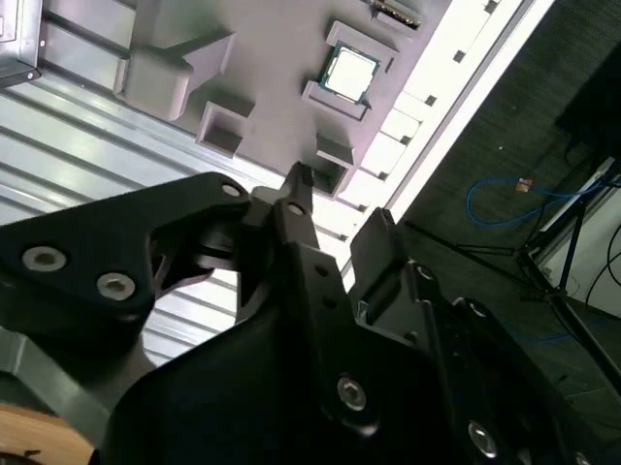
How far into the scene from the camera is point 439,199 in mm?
1318

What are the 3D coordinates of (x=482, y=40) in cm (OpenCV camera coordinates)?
(13.9, -15.2, 30.4)

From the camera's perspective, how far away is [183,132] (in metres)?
0.355

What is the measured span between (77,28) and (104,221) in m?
0.320

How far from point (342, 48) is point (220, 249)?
0.241 metres

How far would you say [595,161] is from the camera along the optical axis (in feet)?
3.901

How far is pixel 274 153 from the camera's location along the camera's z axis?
0.354m

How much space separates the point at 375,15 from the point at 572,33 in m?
1.079

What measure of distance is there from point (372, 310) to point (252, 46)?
25.8 cm

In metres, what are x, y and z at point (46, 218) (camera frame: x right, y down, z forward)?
(-0.050, -0.002, 0.072)

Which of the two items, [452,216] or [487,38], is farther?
[452,216]

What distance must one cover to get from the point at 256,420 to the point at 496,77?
344 millimetres

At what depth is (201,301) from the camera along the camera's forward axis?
0.464m

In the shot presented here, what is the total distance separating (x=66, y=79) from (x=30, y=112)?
53mm

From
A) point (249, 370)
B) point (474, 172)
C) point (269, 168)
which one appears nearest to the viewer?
point (249, 370)

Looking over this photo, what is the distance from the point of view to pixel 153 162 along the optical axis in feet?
1.218

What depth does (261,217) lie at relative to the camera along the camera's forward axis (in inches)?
4.42

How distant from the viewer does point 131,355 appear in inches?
2.70

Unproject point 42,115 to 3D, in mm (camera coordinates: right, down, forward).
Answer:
(-247, -106, 350)

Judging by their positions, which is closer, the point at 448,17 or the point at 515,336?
the point at 448,17

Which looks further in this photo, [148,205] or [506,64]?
[506,64]

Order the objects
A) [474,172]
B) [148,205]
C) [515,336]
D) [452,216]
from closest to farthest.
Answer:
[148,205]
[474,172]
[452,216]
[515,336]

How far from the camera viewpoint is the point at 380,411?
0.213 ft
